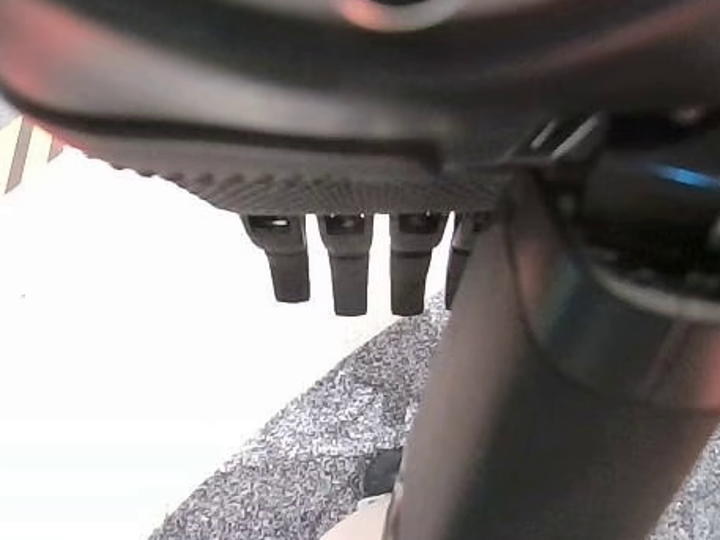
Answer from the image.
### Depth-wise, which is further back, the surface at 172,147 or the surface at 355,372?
surface at 355,372

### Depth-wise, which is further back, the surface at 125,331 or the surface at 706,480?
surface at 125,331

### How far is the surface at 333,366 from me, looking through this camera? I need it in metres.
0.479

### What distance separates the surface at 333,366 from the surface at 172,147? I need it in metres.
0.426

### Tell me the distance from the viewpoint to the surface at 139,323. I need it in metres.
0.509

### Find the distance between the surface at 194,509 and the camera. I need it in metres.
0.443

